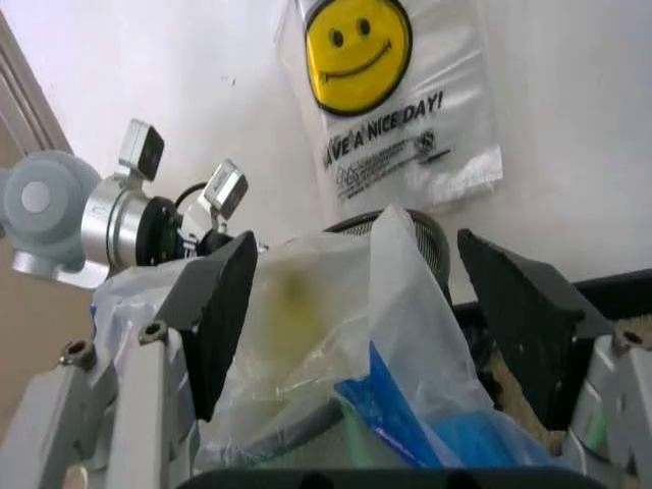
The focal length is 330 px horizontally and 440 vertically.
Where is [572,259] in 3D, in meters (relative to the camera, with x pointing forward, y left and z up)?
(0.451, -0.344, -0.009)

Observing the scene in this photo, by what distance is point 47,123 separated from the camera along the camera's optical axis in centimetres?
82.5

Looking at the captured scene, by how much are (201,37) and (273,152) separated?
194mm

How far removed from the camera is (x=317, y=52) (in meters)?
0.414

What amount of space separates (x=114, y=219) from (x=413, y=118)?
37.3 cm

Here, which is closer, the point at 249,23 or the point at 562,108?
the point at 562,108

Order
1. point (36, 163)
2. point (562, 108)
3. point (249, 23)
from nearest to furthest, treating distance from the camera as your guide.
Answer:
point (36, 163) < point (562, 108) < point (249, 23)

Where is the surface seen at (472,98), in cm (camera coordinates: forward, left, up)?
(41.4, -18.8, 14.5)

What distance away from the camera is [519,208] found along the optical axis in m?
0.456

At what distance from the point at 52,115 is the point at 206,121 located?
0.504 meters

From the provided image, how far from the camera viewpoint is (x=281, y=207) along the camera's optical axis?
625mm

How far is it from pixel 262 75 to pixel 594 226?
0.512m

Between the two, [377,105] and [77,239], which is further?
[377,105]

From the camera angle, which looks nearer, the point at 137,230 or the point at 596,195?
the point at 137,230

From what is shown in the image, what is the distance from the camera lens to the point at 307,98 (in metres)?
0.459

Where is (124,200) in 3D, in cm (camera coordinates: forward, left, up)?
(33.8, 20.6, 3.9)

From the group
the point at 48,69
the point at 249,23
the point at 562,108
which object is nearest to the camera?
the point at 562,108

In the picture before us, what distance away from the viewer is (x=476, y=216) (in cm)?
48.3

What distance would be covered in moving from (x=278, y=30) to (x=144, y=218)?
0.296m

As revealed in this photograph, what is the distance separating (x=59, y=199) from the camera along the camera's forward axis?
328 millimetres

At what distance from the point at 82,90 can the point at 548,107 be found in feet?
2.991

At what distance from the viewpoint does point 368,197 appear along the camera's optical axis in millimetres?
433

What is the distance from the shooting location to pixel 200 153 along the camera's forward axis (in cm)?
66.4
